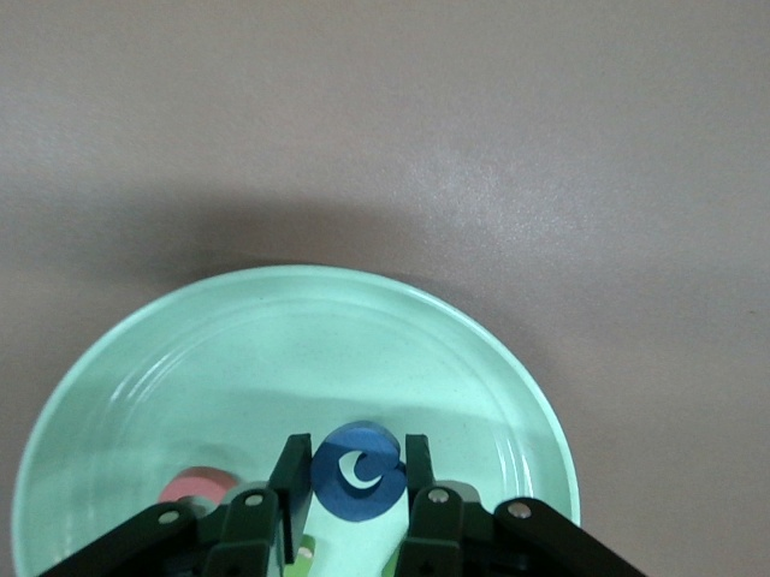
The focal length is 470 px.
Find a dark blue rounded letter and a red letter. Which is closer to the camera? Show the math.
Dark blue rounded letter: pixel (357, 470), depth ≈ 15.2 cm
Red letter: pixel (195, 487), depth ≈ 17.4 cm
Depths: 15.2 < 17.4
Answer: dark blue rounded letter
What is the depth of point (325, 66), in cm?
16.5
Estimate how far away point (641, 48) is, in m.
0.17
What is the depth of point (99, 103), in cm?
16.4
